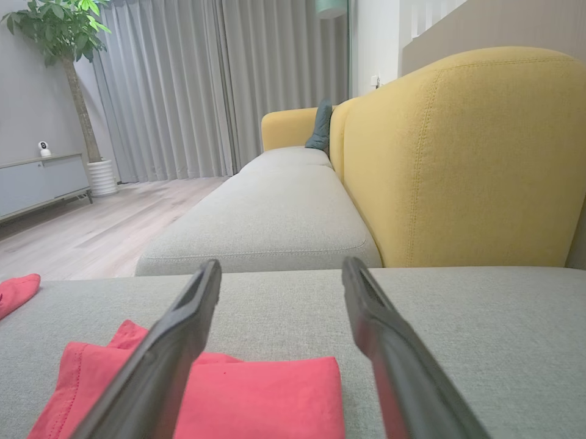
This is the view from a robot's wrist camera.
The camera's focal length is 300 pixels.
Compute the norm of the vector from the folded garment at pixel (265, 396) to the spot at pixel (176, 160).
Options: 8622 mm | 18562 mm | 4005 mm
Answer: 4005 mm
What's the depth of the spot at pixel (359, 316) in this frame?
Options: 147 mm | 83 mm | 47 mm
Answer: 83 mm
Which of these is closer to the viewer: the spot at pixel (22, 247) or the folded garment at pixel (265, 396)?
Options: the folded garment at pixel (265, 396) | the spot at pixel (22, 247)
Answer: the folded garment at pixel (265, 396)
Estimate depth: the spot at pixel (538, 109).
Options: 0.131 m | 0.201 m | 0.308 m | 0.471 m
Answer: 0.471 m
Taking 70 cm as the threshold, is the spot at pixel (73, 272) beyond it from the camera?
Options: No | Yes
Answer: Yes
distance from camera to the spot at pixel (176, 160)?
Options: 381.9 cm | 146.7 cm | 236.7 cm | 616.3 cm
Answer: 381.9 cm
